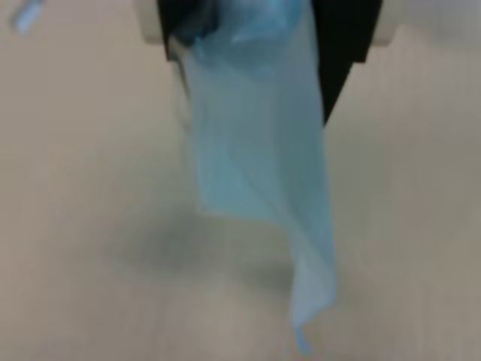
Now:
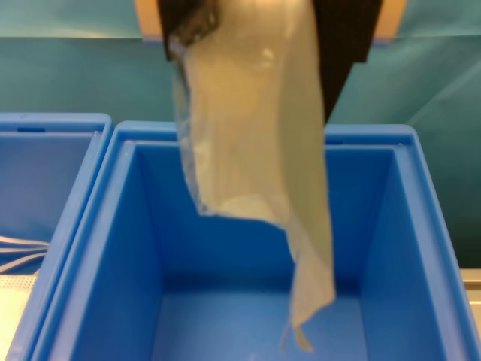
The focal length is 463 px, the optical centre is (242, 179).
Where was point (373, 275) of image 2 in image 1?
out of view
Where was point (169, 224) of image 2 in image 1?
out of view
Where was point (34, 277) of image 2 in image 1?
out of view
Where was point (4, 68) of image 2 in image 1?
out of view
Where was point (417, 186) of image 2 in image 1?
out of view
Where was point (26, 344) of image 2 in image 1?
out of view
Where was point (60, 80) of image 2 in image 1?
out of view
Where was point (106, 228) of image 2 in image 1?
out of view
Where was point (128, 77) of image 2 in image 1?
out of view
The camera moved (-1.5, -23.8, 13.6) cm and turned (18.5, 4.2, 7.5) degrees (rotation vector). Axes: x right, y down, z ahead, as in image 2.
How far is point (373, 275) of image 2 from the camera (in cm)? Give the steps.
In image 1: out of view, so can't triangulate
Depth by eye ≈ 26.4 cm
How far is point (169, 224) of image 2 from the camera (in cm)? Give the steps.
In image 1: out of view, so can't triangulate
Depth by eye ≈ 27.1 cm
